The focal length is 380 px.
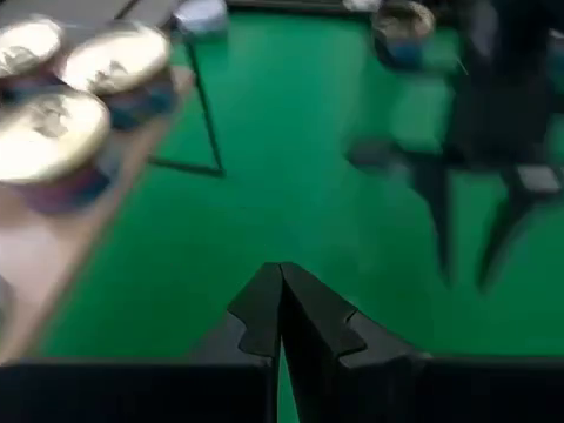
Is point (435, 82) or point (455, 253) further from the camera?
point (435, 82)

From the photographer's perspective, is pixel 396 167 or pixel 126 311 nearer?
pixel 396 167

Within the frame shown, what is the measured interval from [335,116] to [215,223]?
21.7 cm

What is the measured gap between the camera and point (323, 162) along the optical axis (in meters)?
0.46

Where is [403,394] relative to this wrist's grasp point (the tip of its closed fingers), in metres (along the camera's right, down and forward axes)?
(0.012, -0.001, -0.069)

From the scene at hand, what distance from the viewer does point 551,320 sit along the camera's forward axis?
0.35 metres

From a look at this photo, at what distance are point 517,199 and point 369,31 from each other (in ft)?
1.50

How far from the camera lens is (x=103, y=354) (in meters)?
0.34

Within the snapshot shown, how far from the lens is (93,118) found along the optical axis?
0.24m

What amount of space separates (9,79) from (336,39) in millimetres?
471

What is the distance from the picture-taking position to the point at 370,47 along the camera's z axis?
0.59 metres

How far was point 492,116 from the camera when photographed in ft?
0.82

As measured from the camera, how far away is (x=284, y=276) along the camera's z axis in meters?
0.09

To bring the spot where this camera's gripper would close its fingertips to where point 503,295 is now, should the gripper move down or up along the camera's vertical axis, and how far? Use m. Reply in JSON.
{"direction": "down", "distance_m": 0.057}

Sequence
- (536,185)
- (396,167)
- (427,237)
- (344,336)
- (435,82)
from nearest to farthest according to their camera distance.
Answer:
(344,336) → (536,185) → (396,167) → (427,237) → (435,82)

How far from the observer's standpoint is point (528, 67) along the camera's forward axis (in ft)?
0.79

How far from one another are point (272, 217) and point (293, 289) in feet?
1.10

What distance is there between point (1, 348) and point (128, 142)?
16.3 centimetres

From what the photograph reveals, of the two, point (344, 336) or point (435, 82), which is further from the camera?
point (435, 82)

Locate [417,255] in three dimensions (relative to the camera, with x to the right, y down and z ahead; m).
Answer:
(0.133, 0.044, 0.387)

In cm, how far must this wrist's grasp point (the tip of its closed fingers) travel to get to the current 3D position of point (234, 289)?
27.3

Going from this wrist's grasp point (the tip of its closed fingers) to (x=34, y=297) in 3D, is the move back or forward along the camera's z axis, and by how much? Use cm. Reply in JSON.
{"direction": "forward", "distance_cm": 10.6}

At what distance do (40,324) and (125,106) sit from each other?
0.16 metres

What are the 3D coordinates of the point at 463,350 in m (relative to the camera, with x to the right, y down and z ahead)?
(0.153, 0.118, 0.335)

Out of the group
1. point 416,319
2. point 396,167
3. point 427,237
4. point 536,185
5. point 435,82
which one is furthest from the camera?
point 435,82

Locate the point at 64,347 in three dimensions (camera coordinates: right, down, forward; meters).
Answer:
(-0.208, 0.130, 0.343)

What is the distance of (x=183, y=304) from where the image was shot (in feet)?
1.20
